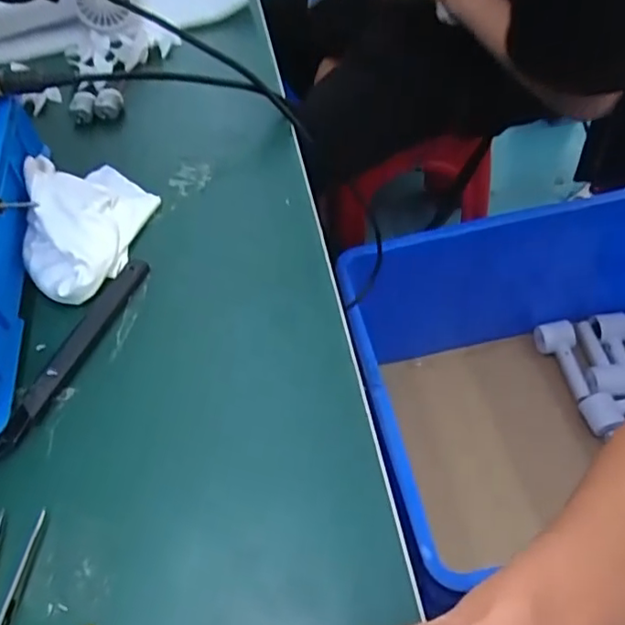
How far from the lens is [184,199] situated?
1.371 feet

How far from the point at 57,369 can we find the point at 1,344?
3.5cm

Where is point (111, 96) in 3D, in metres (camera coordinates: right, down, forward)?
(-0.163, -0.175, 0.475)

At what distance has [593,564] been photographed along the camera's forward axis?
0.818 feet

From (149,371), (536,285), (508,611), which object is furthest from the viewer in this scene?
(536,285)

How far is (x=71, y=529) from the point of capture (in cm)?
28.2

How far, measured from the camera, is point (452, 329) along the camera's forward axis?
1.103 metres

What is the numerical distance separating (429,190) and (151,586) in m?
1.174

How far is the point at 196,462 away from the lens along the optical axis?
12.12 inches

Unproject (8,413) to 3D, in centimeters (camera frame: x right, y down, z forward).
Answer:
(-16.5, 5.5, 31.8)

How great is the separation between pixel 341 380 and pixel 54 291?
0.186 m

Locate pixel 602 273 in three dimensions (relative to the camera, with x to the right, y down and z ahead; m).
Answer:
(0.508, -0.069, 1.038)

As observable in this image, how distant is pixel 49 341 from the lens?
34.9 centimetres

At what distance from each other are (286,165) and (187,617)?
0.994ft

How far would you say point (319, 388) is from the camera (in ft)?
1.067

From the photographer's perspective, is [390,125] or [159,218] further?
[390,125]

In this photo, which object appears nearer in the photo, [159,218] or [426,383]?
[159,218]

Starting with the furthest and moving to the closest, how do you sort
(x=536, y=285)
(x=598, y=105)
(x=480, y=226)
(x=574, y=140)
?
(x=574, y=140) → (x=536, y=285) → (x=480, y=226) → (x=598, y=105)

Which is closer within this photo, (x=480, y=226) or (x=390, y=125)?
(x=480, y=226)

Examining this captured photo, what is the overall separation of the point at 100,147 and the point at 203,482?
289mm

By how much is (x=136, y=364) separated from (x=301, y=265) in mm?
118

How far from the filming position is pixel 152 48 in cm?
53.2

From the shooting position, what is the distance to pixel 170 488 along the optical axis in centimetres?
29.7
